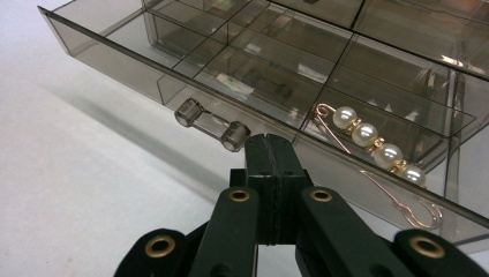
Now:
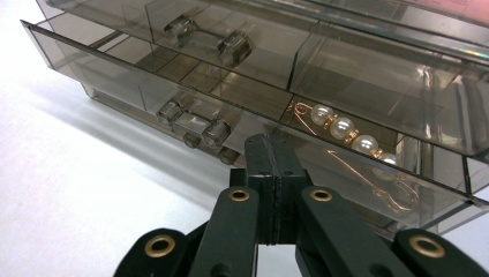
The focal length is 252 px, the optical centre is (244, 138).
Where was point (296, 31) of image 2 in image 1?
out of view
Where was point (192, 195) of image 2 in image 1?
hidden
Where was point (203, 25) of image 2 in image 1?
out of view
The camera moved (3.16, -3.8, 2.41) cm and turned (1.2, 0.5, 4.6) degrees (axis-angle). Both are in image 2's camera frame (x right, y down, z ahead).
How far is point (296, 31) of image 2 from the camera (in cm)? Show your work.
Match in image 1: out of view, so can't triangulate
Estimated depth ≈ 8.7 cm
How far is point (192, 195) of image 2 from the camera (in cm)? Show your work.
Match in image 1: hidden, so can't triangulate
Estimated depth ≈ 15.1 cm
